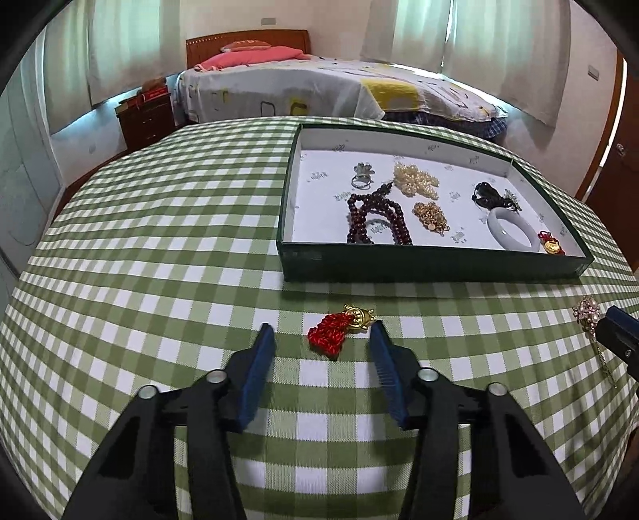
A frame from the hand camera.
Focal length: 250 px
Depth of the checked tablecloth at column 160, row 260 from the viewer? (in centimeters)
16.1 cm.
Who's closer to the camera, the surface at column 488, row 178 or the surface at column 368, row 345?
The surface at column 368, row 345.
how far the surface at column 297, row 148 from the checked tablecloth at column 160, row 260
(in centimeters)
17.3 cm.
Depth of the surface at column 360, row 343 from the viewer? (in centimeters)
13.0 cm.
